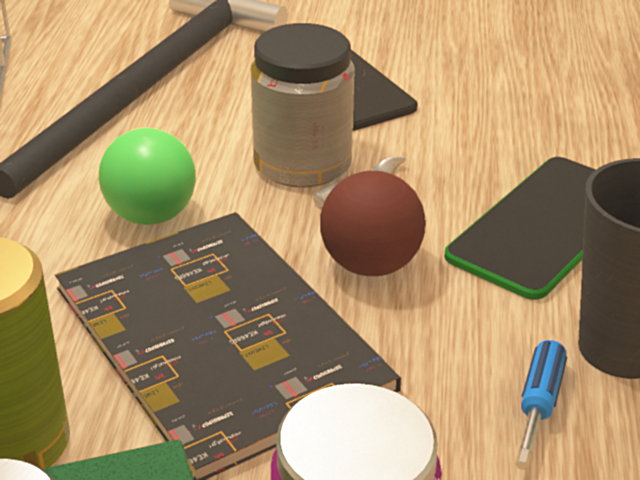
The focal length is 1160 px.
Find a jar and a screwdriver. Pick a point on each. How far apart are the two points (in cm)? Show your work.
Jar: pixel (302, 104), depth ≈ 79.8 cm
Screwdriver: pixel (540, 393), depth ≈ 64.8 cm
Gap in the image plane ≈ 22.5 cm
Depth gap = 79.8 - 64.8 = 15.0 cm
Straight-line distance = √(gap in the image plane² + depth gap²) = √(22.5² + 15.0²) = 27.0 cm
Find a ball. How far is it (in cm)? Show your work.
Pixel: (372, 223)
Edge pixels: (373, 170), (373, 276)
Size in the image = 276 - 170 = 106 px
True size ≈ 6.8 cm
Depth = focal length · true size / size in the image = 1160 · 6.8 / 106 = 74.4 cm
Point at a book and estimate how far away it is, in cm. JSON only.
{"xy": [217, 338], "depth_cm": 69.4}
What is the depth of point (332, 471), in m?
0.478
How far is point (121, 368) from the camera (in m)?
0.679
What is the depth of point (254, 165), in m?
0.870
